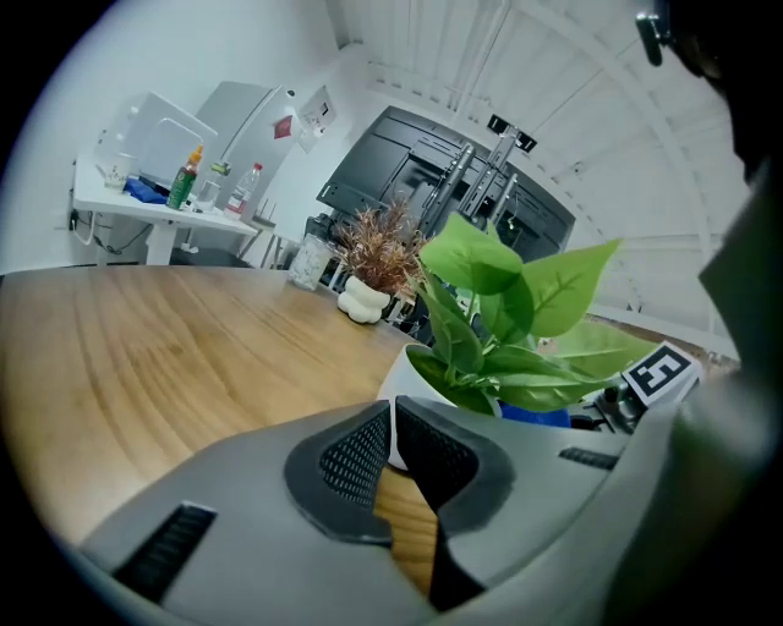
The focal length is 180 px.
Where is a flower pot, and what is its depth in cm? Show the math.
Location: (362, 303)
Opposite edges: (343, 293), (381, 313)
Apparent size = √((381 - 343)² + (313 - 293)²) = 43 px
Physical size ≈ 9.7 cm
Distance from the camera = focal length × physical size / apparent size = 180 × 9.7 / 43 = 40.6 cm
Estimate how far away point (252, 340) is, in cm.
16.8
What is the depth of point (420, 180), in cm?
73.5
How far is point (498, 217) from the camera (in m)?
0.613
